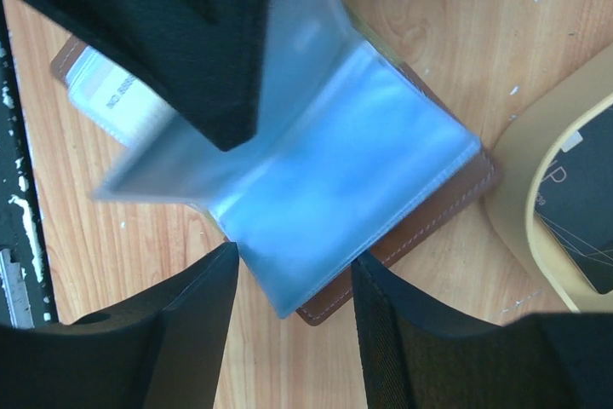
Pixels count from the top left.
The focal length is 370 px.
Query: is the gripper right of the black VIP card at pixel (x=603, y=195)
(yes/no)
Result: No
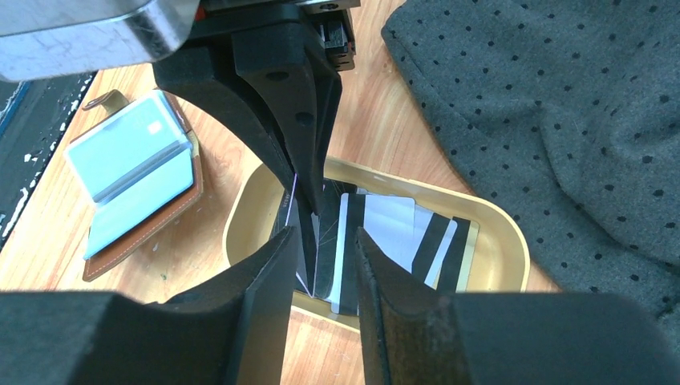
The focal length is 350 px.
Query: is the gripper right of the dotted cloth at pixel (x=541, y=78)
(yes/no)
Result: No
